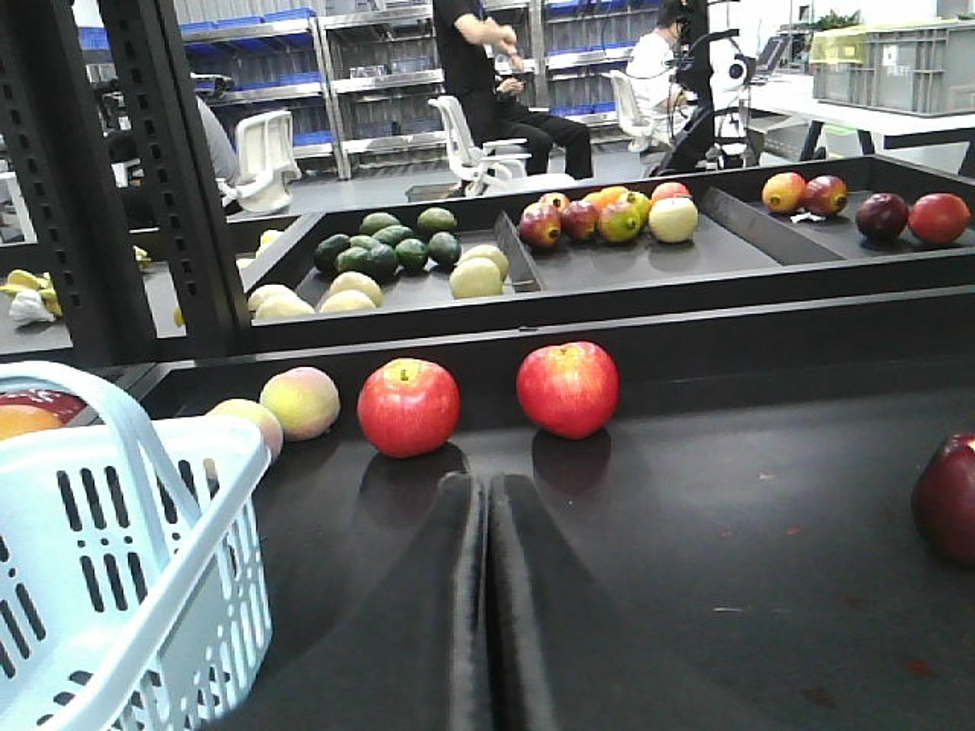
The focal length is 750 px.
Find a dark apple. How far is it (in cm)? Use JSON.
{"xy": [567, 381], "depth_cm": 68.7}
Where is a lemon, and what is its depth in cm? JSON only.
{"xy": [476, 277], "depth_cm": 104.1}
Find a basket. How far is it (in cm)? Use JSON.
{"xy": [137, 623], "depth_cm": 30.7}
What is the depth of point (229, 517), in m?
0.392
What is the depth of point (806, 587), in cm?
49.8
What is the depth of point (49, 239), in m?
0.807
